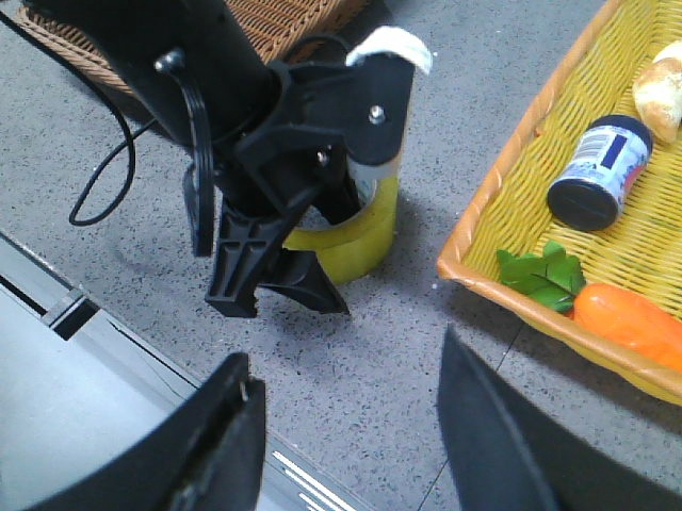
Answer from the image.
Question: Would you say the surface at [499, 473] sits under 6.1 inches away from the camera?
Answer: Yep.

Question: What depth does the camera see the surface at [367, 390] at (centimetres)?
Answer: 32.6 centimetres.

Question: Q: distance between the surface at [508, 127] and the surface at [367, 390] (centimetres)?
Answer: 26.0 centimetres.

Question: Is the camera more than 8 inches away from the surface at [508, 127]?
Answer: Yep.

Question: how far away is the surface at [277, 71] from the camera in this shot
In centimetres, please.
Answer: 24.0 centimetres.

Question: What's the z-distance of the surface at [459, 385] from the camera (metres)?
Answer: 0.096 metres.

